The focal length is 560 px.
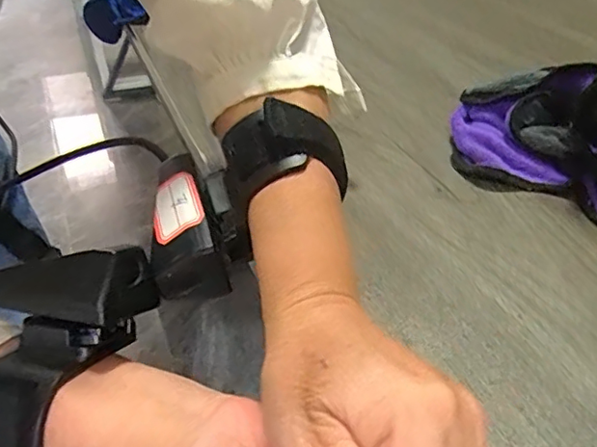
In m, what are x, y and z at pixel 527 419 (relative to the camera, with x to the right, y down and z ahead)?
(0.088, 0.076, 0.212)

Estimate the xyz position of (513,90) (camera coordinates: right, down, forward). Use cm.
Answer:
(14.5, -9.0, 36.8)

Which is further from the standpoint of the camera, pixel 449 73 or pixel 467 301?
pixel 449 73

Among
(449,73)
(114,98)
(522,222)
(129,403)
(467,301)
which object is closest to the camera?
(129,403)

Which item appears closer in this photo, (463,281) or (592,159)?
(463,281)

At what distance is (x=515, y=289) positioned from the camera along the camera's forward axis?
270mm

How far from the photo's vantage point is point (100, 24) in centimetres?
66.2

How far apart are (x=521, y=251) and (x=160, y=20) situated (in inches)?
8.36

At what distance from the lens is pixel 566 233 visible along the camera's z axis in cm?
30.7

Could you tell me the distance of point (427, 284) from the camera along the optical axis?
0.276m

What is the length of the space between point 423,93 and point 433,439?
14.69 inches

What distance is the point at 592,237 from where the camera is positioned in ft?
0.994

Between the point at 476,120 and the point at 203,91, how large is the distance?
20.6 centimetres

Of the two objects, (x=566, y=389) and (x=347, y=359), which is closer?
(x=347, y=359)

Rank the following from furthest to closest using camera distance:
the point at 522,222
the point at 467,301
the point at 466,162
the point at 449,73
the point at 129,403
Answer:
1. the point at 449,73
2. the point at 466,162
3. the point at 522,222
4. the point at 467,301
5. the point at 129,403

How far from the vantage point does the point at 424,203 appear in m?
0.330

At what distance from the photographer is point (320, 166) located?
233 millimetres

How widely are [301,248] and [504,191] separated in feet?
0.598

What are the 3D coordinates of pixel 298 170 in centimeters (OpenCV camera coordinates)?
(0.0, -2.1, 22.7)

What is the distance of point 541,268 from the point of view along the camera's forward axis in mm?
282

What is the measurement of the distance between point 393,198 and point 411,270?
0.203ft

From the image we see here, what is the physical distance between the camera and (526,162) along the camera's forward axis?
0.349 metres

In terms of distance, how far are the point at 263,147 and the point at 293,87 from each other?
36 millimetres
